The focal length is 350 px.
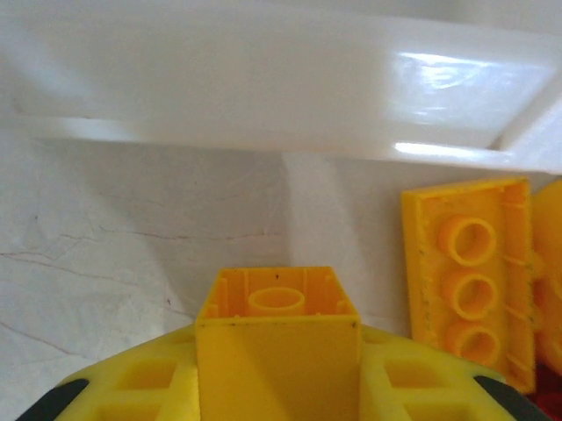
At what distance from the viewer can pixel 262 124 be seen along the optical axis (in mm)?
95

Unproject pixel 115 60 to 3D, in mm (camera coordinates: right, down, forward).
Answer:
(-42, -40, 90)

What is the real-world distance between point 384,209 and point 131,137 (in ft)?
0.244

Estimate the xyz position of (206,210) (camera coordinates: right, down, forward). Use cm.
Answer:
(-2.0, 0.0, 9.8)

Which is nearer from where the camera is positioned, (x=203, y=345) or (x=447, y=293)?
(x=203, y=345)

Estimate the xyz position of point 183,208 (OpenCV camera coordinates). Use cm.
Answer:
(-2.6, -0.1, 9.7)

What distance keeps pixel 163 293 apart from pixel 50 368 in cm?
4.0

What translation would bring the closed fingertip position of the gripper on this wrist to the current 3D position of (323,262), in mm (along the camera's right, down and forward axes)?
(13, -20, 10)

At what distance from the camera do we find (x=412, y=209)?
0.092m

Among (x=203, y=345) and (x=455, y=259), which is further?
(x=455, y=259)

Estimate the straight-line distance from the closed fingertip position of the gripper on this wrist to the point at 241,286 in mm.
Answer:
18

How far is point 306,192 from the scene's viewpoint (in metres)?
0.099

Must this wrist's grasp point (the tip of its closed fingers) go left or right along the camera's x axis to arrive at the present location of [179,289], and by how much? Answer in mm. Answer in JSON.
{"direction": "left", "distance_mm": 29}

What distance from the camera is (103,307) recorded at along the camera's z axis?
9.9 cm

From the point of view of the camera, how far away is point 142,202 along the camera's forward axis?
0.314 ft

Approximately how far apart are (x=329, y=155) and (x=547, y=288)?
68 mm

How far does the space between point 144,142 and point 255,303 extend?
5.2 cm

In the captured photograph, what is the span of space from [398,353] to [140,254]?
0.234 feet

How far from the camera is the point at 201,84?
0.092 metres

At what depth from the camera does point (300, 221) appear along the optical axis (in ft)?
0.330

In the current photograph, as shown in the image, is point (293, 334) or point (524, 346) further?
point (524, 346)

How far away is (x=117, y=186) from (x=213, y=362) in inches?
2.23

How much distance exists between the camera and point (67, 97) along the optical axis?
3.54 inches

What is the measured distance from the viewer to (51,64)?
88 mm
